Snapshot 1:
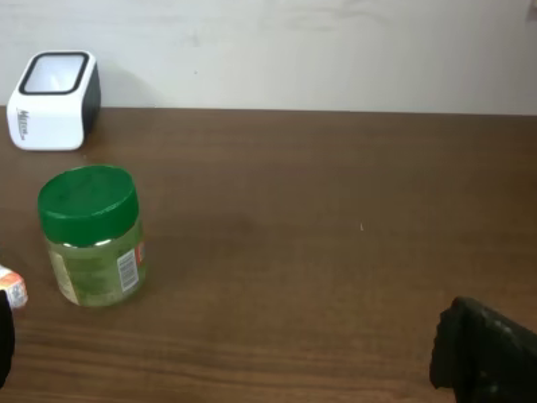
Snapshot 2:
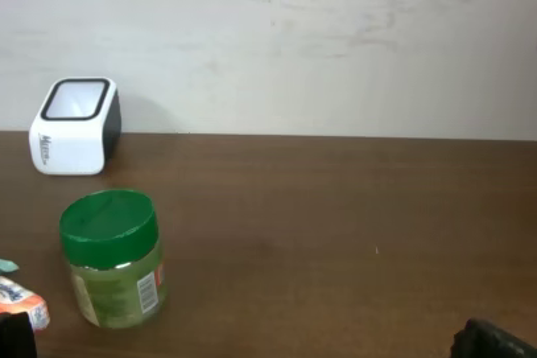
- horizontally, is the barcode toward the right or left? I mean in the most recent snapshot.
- Left.
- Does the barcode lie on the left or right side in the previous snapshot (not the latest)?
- Left.
